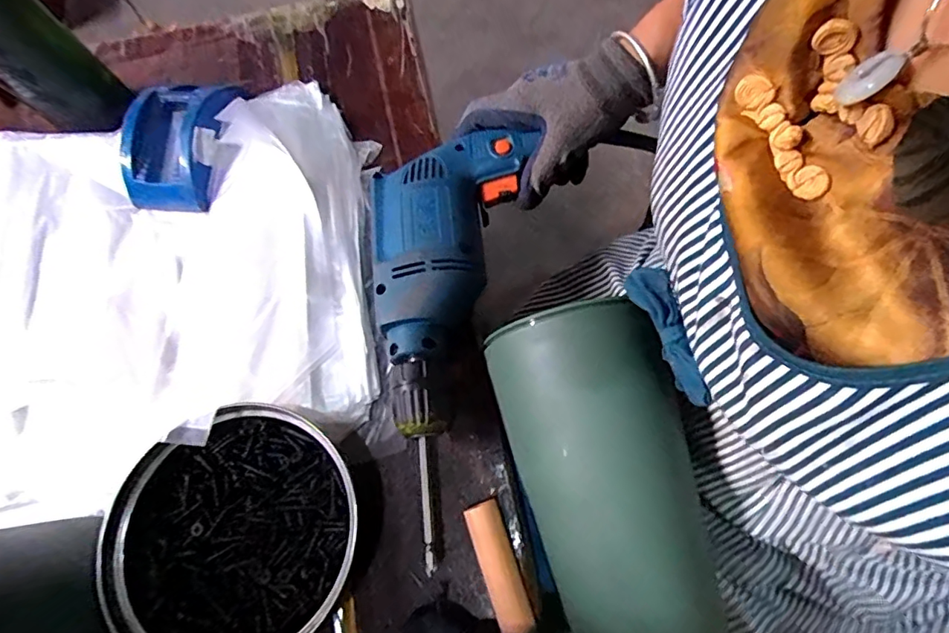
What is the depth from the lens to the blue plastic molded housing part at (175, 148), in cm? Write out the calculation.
Edges: (135, 98), (249, 97)
Actual size across the line of sight ≈ 9.9 cm
Size in the image = sqrt((249 - 135)^2 + (98 - 97)^2) = 114 px
Focal length ≈ 520 px
Distance from the camera = focal length * actual size / size in the image = 520 * 9.9 / 114 = 45.2 cm
